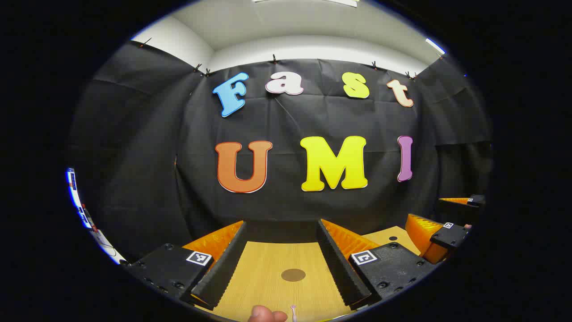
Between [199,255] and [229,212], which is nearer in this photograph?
[199,255]

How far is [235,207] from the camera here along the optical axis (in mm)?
560

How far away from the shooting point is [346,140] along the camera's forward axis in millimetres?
561

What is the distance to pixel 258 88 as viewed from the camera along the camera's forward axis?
598 mm

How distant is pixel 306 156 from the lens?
0.567 meters

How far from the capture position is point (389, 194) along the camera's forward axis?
0.555m

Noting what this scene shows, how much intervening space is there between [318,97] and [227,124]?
1.440 ft

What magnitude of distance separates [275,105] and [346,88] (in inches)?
14.42

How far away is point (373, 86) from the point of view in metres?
0.568

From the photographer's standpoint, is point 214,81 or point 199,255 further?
point 214,81

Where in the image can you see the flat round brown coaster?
(293,275)

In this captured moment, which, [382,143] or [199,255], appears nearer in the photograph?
[199,255]

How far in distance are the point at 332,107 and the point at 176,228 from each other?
977 millimetres

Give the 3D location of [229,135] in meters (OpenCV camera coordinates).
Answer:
(-0.244, -0.144, 0.581)

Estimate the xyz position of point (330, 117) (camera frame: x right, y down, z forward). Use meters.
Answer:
(0.196, -0.231, 0.570)

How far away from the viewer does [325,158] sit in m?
0.561

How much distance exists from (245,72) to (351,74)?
57.8 centimetres

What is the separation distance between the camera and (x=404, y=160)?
54.1 centimetres
